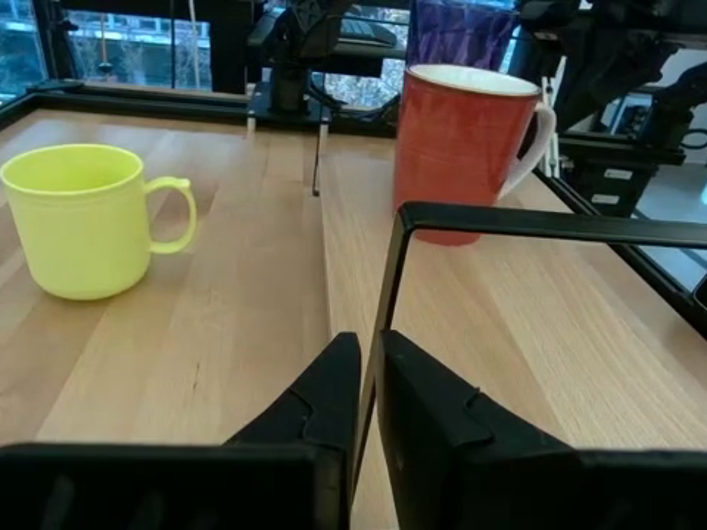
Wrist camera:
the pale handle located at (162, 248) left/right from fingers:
Left 0.146 m.
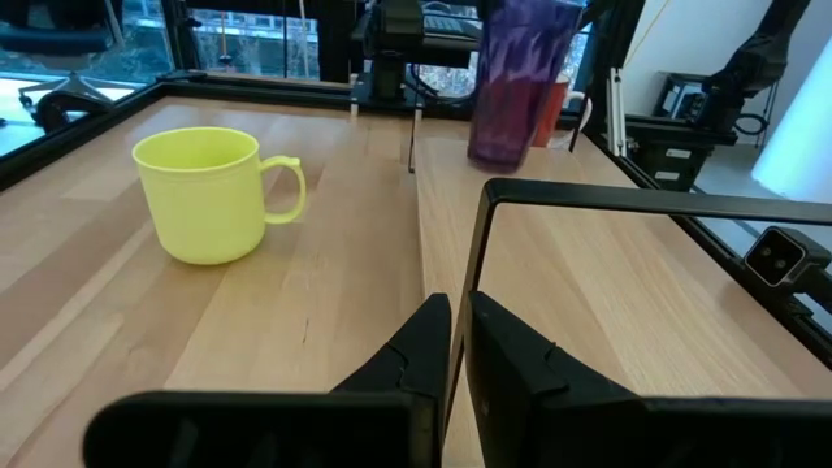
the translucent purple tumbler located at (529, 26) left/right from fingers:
Right 0.092 m.
